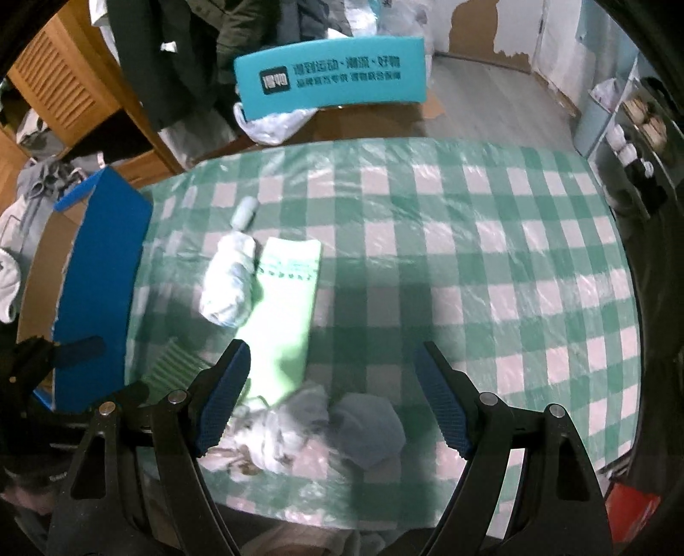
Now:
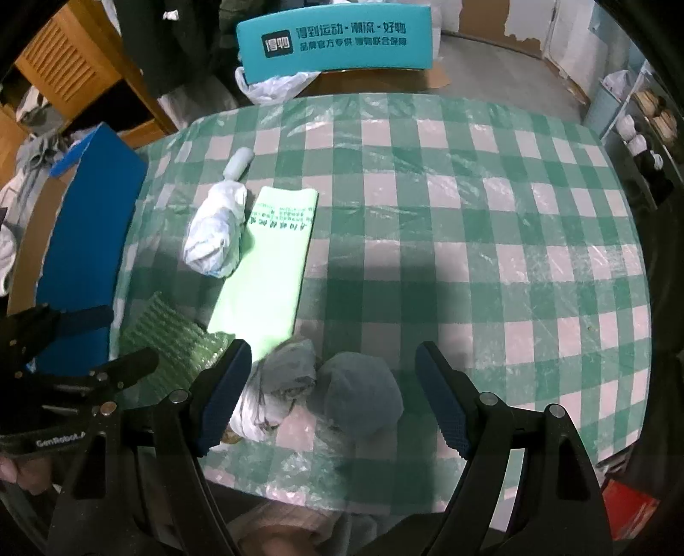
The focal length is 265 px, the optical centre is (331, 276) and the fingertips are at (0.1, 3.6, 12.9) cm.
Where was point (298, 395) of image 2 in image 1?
[314, 435]
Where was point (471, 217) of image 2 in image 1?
[465, 261]
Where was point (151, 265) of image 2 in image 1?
[166, 311]
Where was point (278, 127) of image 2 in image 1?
[280, 175]
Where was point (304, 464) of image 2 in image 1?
[319, 490]
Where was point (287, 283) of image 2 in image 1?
[297, 331]
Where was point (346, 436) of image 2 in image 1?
[357, 465]
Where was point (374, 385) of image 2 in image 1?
[379, 421]
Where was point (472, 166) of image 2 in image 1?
[465, 210]
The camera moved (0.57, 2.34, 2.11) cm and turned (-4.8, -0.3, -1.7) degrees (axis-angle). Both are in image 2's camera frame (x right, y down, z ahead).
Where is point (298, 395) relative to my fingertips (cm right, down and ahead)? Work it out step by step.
Match in image 1: (314, 435)
Lens distortion: large, but it mostly cancels out here
With the camera's turn undone = (314, 435) rotated by (4.8, 0.3, 1.7) degrees = (312, 406)
Shift in x = 312 − 298 = 14 px
Pixels from centre = 312 − 331 = -19 px
Depth = (focal length × move right − pixels from centre × move ahead) ÷ shift = (265 × 0.57 − (-19) × 2.11) ÷ 14 = (151.05 − (-40.09)) ÷ 14 = 191.14 ÷ 14 = 13.7 cm
Right of the camera ≈ -1.8 cm
Down from the camera ≈ 6.6 cm
Offset = (right, down, depth) − fingertips = (-1.8, 6.6, 13.7) − (0.1, 3.6, 12.9) = (-1.9, 3.0, 0.8) cm
Between the fingers? no
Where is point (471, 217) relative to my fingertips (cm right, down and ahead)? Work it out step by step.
Match in image 1: (465, 261)
Lens distortion: too large to triangulate
Depth ≈ 21.2 cm
Right of the camera ≈ 12.7 cm
Down from the camera ≈ -5.4 cm
Offset = (right, down, depth) − fingertips = (12.7, -5.4, 21.2) − (0.1, 3.6, 12.9) = (12.6, -9.0, 8.3) cm
Between the fingers? no
